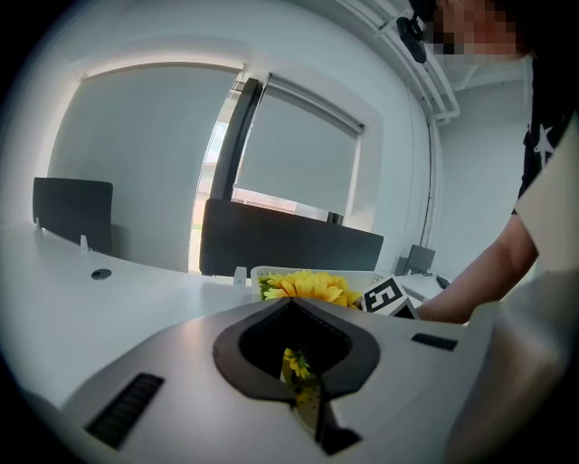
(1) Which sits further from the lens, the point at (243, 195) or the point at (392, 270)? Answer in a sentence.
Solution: Of the point at (392, 270) and the point at (243, 195), the more remote from the camera is the point at (392, 270).
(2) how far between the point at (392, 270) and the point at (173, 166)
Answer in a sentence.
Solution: The straight-line distance between the point at (392, 270) and the point at (173, 166) is 1511 millimeters.
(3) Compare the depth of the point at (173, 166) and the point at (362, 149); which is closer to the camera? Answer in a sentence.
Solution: Depth-wise, of the point at (173, 166) and the point at (362, 149), the nearer is the point at (173, 166).
